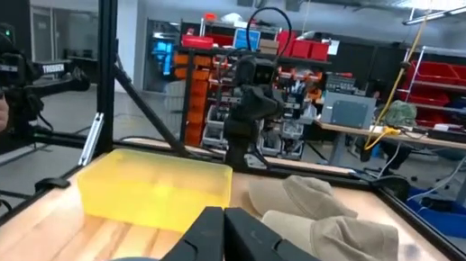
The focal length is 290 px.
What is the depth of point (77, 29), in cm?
404.8
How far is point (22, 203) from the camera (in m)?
0.490
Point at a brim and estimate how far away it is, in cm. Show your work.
Position in the image: (267, 192)
Opposite edges: (250, 198), (286, 193)
Span in the image = √((286 - 250)² + (198 - 193)²) = 36 px
Real span ≈ 6.9 cm
Distance = focal length × real span / span in the image = 290 × 6.9 / 36 = 55.6 cm
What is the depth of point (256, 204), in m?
0.563
